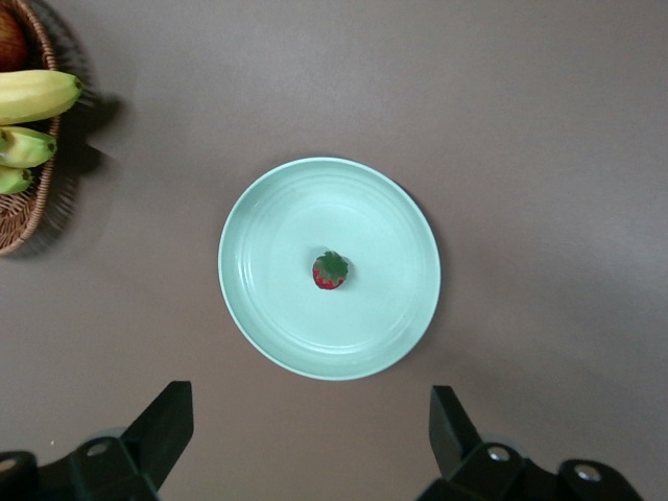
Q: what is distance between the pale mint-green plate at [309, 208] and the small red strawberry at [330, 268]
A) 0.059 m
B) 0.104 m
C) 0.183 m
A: A
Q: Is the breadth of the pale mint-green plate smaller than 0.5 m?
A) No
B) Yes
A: B
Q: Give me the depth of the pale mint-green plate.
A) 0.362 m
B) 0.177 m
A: A
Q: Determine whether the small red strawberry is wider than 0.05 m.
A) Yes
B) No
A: B
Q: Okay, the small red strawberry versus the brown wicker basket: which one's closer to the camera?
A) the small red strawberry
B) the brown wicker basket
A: A
